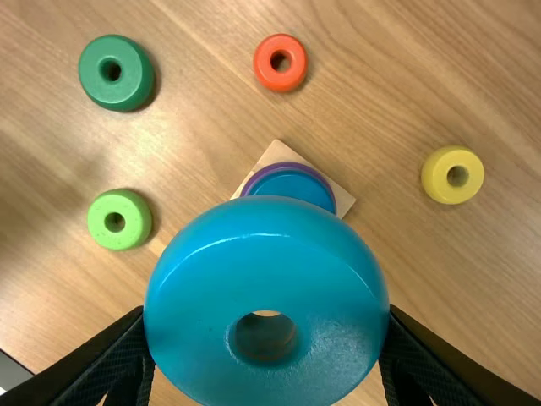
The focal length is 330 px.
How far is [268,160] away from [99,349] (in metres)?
0.21

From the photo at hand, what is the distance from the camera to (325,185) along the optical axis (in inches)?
9.35

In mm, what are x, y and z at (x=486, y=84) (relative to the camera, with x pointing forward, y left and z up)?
(273, -187, 102)

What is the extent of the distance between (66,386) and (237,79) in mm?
259

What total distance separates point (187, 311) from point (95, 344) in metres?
0.02

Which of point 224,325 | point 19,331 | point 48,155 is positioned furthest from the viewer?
point 19,331

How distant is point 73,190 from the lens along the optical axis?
0.954 ft

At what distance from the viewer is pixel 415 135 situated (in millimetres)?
281

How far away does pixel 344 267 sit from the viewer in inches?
2.90

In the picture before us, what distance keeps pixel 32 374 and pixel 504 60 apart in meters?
0.52

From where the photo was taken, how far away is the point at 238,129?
281 millimetres

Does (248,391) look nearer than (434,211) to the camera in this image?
Yes

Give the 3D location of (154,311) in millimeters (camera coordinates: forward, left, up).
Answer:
(78, 27, -26)

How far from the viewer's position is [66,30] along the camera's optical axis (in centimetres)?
27.0

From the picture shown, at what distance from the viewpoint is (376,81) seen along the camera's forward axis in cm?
27.4

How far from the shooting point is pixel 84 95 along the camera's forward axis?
278 mm

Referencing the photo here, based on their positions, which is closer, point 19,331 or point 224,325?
point 224,325
